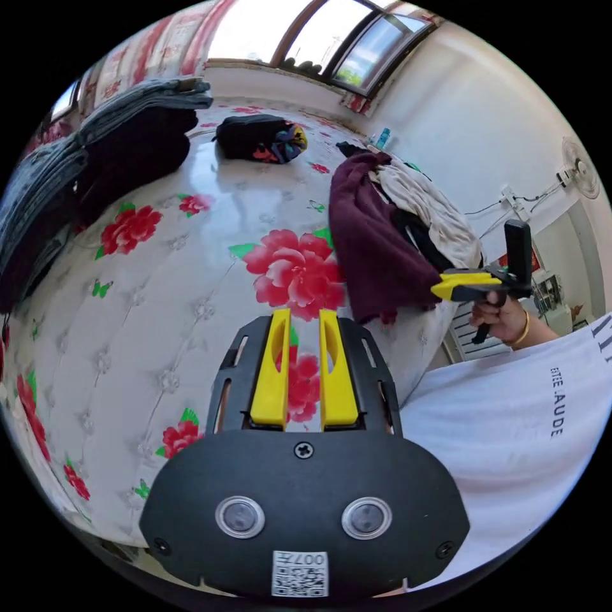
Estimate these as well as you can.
real distance the spot at pixel <215, 294> to the spot at pixel <312, 205>: 36.9 centimetres
the spot at pixel <157, 253>-to-spot at pixel <399, 222> depth gap: 36.5 centimetres
the spot at pixel <233, 324> distance to camera: 27.0 centimetres
distance from camera to the spot at pixel <191, 257>: 28.4 centimetres
